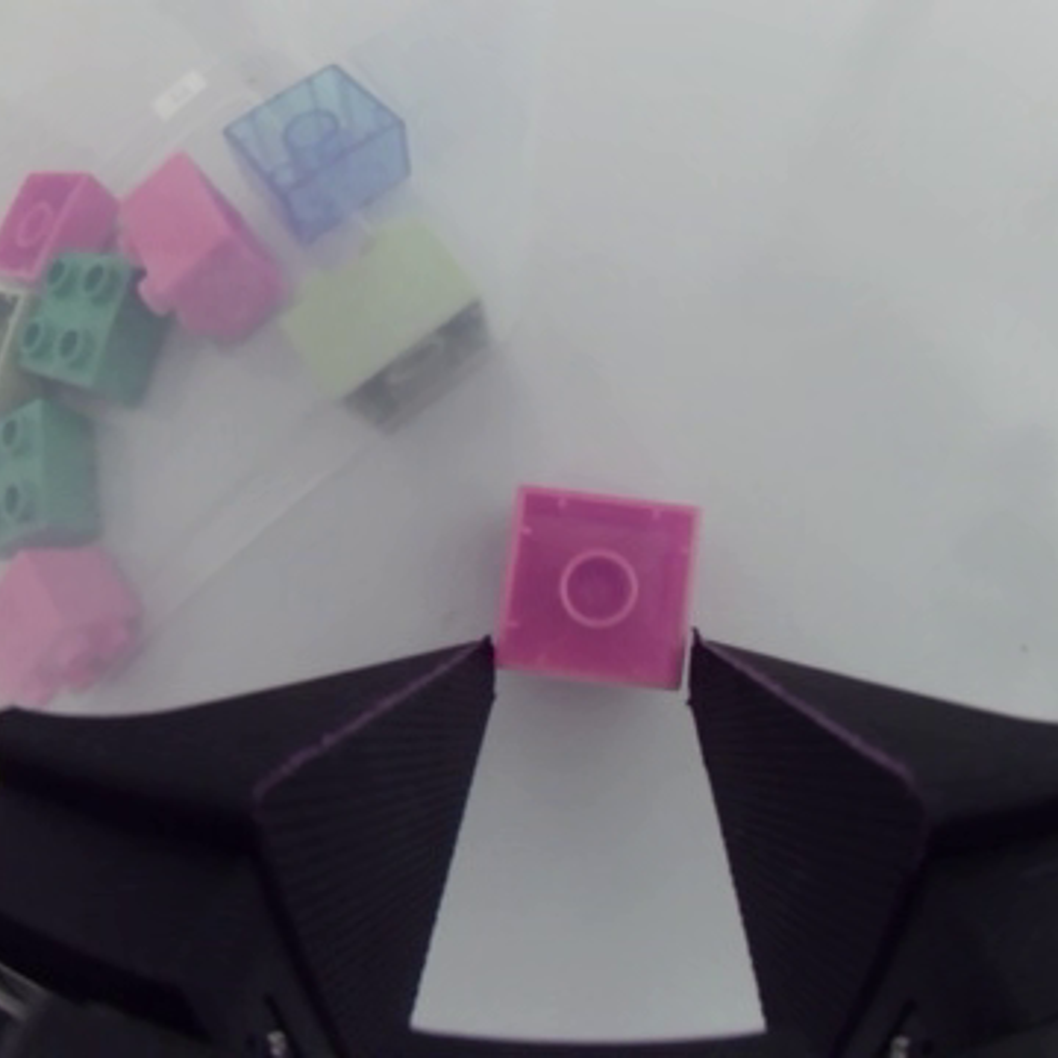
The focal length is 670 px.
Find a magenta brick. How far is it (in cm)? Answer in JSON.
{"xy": [609, 592], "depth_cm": 11.1}
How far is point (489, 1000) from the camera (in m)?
0.12
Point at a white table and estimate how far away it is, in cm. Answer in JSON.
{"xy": [1000, 354], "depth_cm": 14.0}
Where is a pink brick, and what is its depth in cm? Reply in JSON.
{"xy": [201, 242], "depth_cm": 11.2}
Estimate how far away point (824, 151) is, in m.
0.15
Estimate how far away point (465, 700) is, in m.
0.09
